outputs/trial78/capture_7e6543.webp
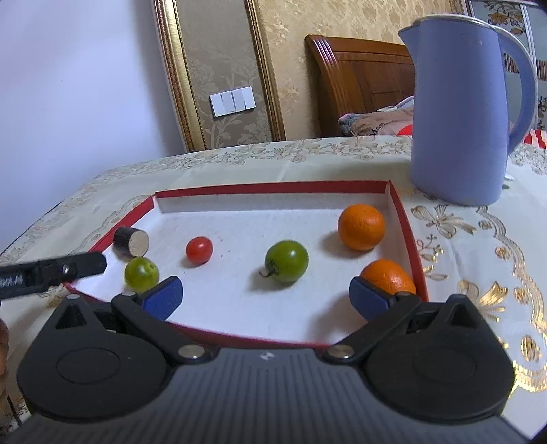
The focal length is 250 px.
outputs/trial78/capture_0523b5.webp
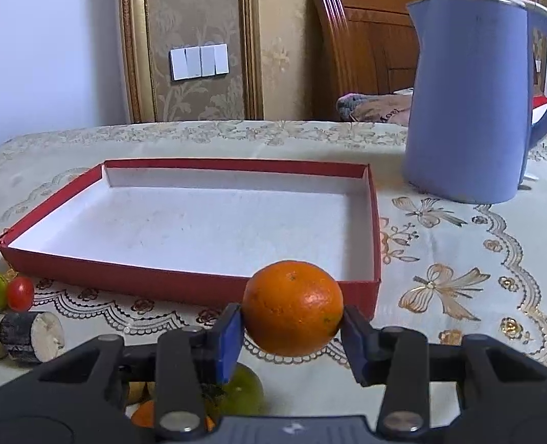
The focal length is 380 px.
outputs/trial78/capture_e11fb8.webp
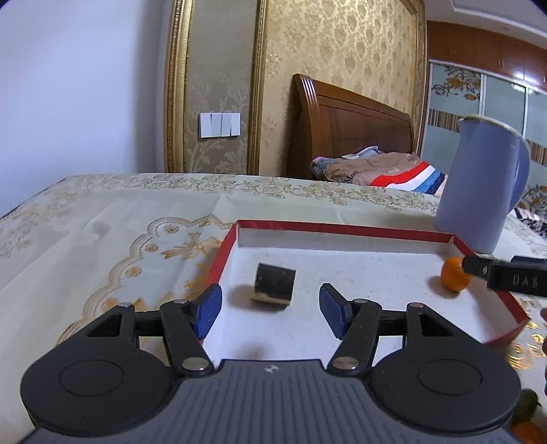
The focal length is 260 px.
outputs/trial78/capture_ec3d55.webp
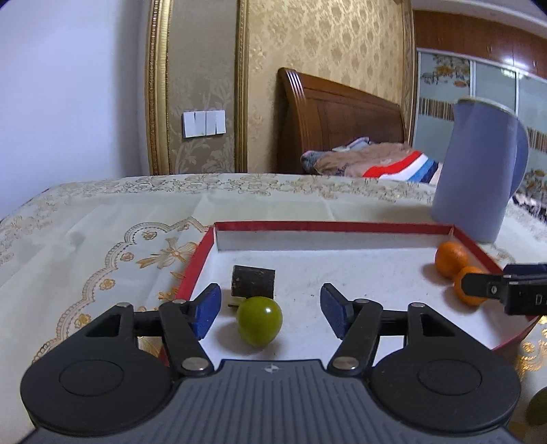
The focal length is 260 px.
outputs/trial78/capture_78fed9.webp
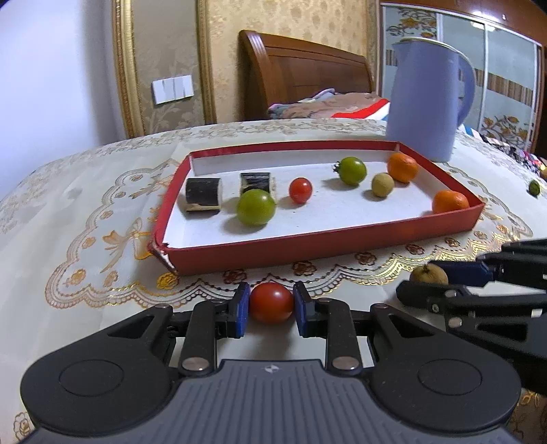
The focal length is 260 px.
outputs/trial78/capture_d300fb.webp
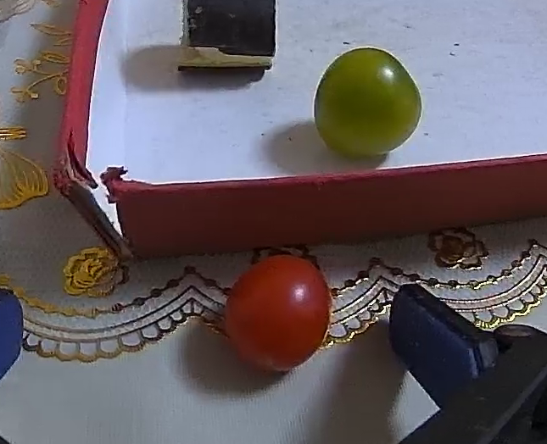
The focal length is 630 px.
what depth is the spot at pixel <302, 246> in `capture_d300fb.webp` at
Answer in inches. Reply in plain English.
The image puts the spot at pixel <302, 246> in `capture_d300fb.webp` at a depth of 7.2 in.
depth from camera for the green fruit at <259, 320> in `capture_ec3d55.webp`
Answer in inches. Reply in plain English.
The distance from the camera to the green fruit at <259, 320> in `capture_ec3d55.webp` is 6.1 in.
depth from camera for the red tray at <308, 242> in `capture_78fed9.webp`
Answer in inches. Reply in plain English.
The camera is separated from the red tray at <308, 242> in `capture_78fed9.webp` by 7.2 in.
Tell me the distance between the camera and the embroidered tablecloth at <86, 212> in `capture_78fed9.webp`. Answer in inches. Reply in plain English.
Judging by eye, the embroidered tablecloth at <86, 212> in `capture_78fed9.webp` is 10.8 in from the camera.
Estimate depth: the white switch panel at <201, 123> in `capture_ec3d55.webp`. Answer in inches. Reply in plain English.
The distance between the lens and the white switch panel at <201, 123> in `capture_ec3d55.webp` is 32.9 in.
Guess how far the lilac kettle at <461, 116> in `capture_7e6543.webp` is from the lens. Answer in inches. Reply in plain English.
Measured from the camera, the lilac kettle at <461, 116> in `capture_7e6543.webp` is 8.2 in away.
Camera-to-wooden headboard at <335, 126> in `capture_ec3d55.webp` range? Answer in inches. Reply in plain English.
The estimated depth of the wooden headboard at <335, 126> in `capture_ec3d55.webp` from the camera is 52.6 in.
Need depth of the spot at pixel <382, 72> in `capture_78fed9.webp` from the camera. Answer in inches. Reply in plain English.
The spot at pixel <382, 72> in `capture_78fed9.webp` has a depth from the camera of 112.0 in.
